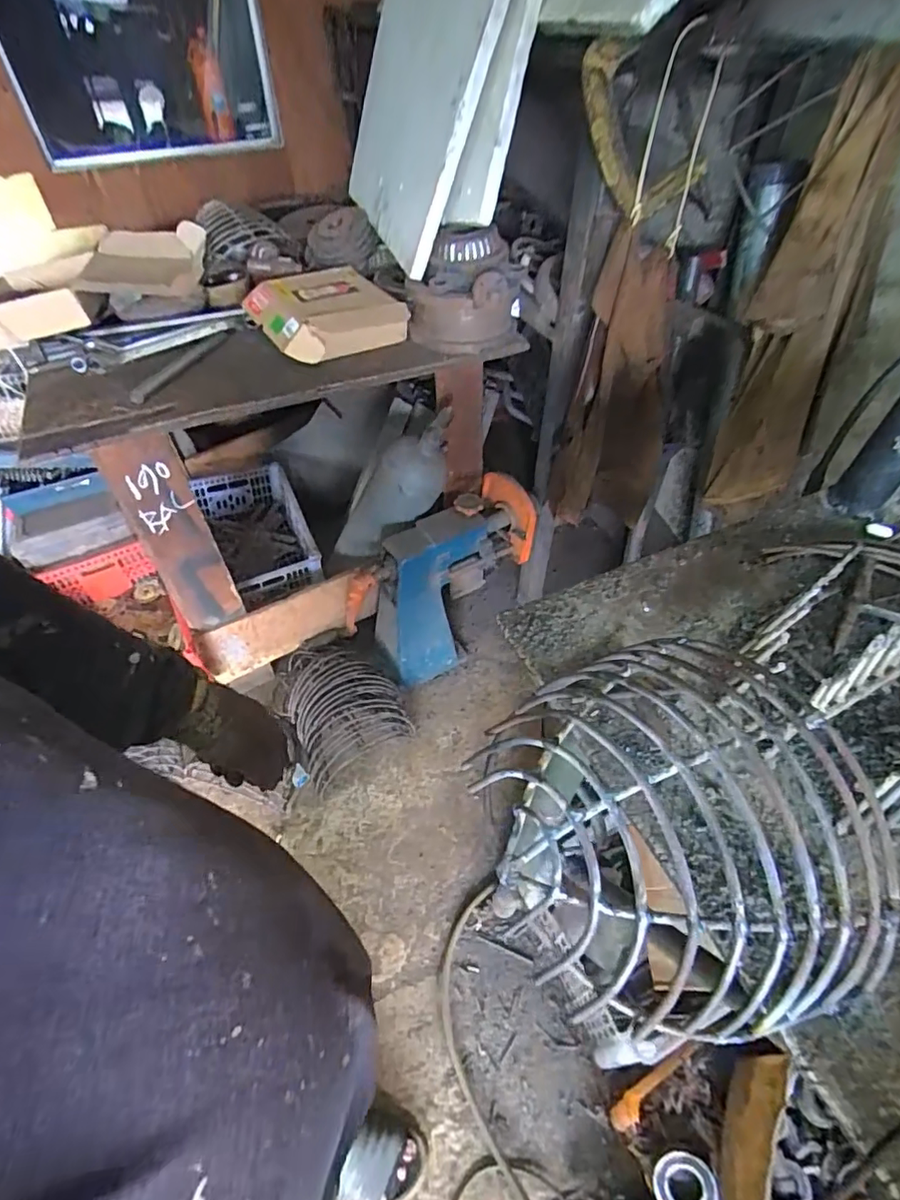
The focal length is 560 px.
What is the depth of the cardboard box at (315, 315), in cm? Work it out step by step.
Endpoints: (262, 331), (404, 303)
Actual span ~ 29.0 cm
Apparent span = sqrt((404 - 262)**2 + (331 - 303)**2) = 145 px
Depth = focal length * actual span / apparent span = 560 * 29.0 / 145 = 112.0 cm
